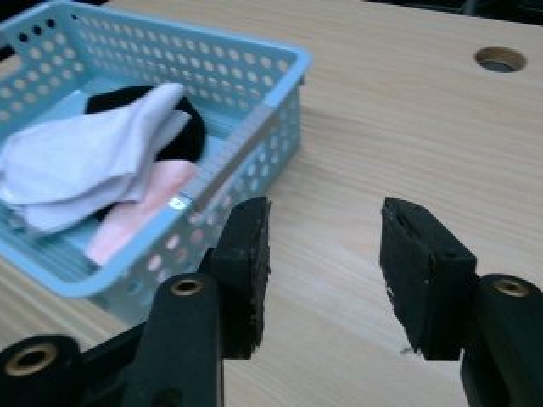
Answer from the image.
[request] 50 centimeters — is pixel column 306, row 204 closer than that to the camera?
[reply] yes
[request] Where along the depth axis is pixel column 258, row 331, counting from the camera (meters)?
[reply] 0.079 meters
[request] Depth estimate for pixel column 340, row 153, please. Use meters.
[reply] 0.306 meters
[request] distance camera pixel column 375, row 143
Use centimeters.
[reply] 30.9 centimeters
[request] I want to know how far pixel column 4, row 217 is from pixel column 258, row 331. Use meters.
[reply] 0.310 meters
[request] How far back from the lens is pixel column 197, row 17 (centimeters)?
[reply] 49.8 centimeters
